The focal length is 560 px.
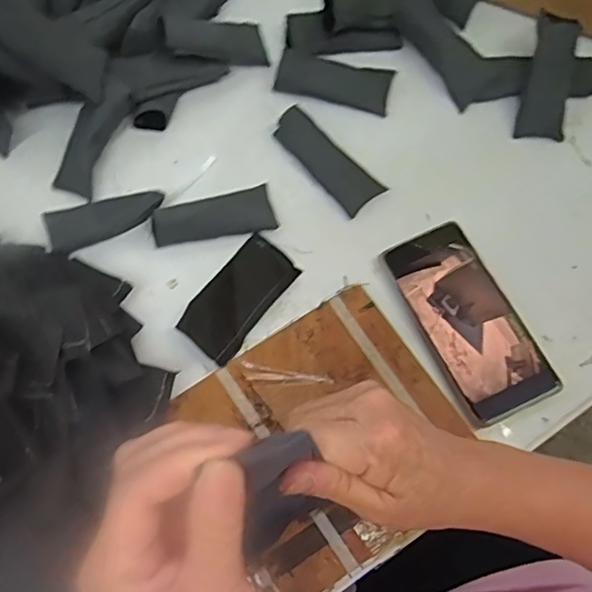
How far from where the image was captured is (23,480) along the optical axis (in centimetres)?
34.8

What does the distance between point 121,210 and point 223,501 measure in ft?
1.149

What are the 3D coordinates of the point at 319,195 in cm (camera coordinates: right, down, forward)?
(1.6, -8.4, 51.7)

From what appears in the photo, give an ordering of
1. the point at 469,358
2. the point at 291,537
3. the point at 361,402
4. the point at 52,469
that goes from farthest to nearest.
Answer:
the point at 469,358 > the point at 291,537 > the point at 52,469 > the point at 361,402

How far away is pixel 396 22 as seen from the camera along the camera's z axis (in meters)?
0.575

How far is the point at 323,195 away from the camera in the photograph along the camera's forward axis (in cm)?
51.7

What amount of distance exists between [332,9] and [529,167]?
221 millimetres

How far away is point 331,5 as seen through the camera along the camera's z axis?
1.799 feet

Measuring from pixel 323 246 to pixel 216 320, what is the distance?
11.2cm

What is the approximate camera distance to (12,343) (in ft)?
1.199

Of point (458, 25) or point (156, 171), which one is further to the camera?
point (458, 25)

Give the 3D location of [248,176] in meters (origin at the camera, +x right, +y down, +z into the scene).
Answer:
(-0.045, -0.101, 0.509)

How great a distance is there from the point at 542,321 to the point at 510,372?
2.36 inches

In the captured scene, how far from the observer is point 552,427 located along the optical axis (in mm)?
466

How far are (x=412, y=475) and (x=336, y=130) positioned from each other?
35.1 centimetres

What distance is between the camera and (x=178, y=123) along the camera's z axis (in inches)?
20.84

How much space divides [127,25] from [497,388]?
420 millimetres

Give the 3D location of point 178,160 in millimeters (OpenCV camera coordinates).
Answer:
(-107, -117, 510)

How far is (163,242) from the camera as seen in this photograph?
476mm

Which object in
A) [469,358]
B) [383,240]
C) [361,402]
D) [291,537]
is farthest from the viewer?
[383,240]

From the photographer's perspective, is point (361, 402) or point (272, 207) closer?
point (361, 402)

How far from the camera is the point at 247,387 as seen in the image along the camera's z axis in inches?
16.94
